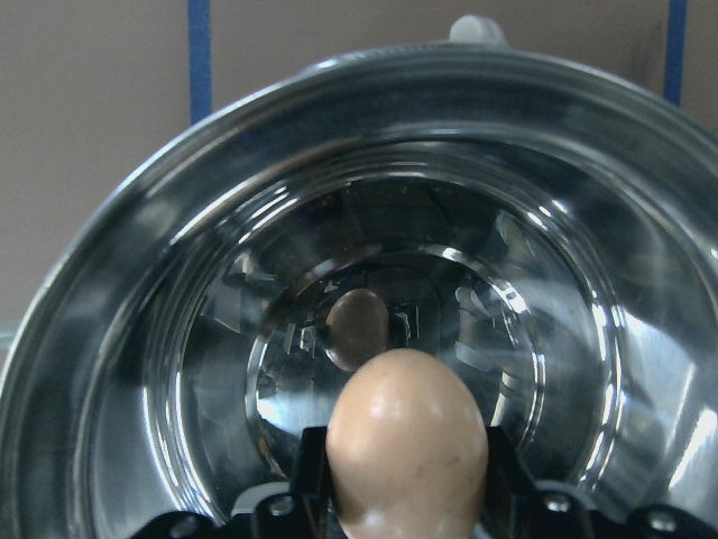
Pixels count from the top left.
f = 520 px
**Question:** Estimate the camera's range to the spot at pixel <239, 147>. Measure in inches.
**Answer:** 5 in

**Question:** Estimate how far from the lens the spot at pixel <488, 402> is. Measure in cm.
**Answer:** 24 cm

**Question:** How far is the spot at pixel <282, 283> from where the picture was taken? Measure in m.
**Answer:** 0.22 m

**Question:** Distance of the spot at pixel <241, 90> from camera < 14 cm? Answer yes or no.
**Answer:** No

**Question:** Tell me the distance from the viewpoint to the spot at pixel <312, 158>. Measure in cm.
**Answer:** 14 cm

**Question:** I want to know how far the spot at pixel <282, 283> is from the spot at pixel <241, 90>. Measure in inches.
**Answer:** 4 in

